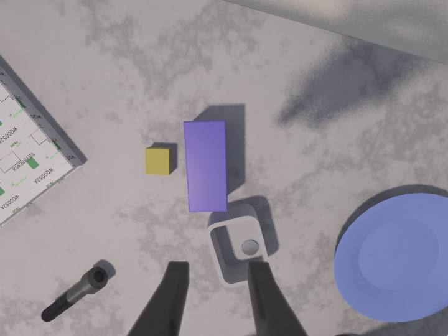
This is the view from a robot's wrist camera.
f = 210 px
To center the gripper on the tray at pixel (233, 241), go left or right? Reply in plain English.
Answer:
Measured against the claw, the tray at pixel (233, 241) lies right.
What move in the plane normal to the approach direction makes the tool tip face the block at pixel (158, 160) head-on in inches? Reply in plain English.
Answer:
In the plane perpendicular to the gripper's axis, the tool must move to align with the block at pixel (158, 160) by 2.9 in to the left and 1.0 in up.
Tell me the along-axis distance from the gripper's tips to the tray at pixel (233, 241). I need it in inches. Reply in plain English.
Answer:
Along the tool axis, the tray at pixel (233, 241) sits beyond the tool tip by 7.2 in.
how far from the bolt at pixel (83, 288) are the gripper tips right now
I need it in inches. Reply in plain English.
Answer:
The bolt at pixel (83, 288) is located 11.1 in from the end effector's fingertips.
